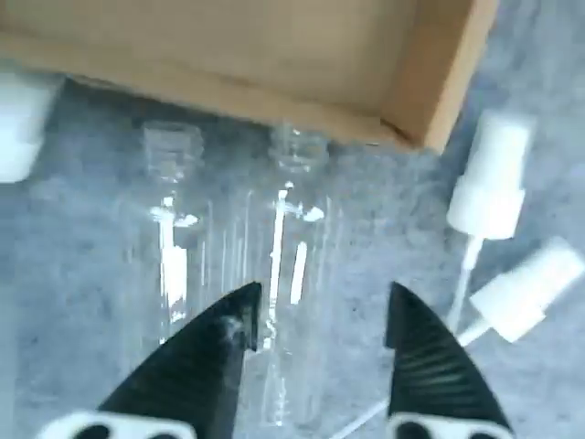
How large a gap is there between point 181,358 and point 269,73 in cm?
9.8

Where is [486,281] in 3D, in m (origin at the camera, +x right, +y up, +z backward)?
(0.077, -0.026, -0.173)

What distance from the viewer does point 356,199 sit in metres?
0.161

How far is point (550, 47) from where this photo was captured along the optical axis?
140 mm

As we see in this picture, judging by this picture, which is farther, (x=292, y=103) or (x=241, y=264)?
(x=241, y=264)

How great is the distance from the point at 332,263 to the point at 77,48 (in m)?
0.120

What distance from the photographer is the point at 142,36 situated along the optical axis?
0.141m

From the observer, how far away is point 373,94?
0.145 metres

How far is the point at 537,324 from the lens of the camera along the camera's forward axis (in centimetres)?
18.0

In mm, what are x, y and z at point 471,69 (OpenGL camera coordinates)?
(42, 38, -104)

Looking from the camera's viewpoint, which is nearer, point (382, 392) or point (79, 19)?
point (79, 19)

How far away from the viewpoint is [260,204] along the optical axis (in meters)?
0.163

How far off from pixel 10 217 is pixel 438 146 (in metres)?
0.167

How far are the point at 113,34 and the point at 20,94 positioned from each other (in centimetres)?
3.7

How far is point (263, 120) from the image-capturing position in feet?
0.370

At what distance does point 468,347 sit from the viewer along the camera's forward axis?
18.5 centimetres

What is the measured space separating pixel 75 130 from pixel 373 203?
116 mm

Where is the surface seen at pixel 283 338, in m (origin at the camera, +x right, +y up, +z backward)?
(-0.009, -0.054, -0.187)

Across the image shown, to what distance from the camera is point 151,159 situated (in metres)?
0.155

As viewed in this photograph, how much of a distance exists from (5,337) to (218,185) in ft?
0.423
